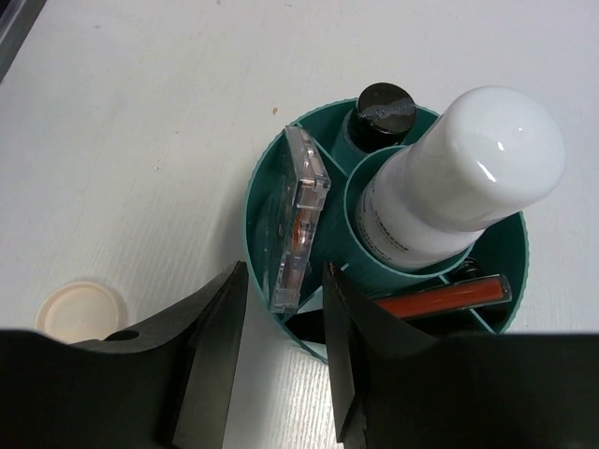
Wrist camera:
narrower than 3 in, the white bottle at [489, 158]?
Yes.
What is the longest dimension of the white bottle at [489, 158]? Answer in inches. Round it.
3 in.
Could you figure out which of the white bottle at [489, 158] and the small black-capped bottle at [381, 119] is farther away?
The small black-capped bottle.
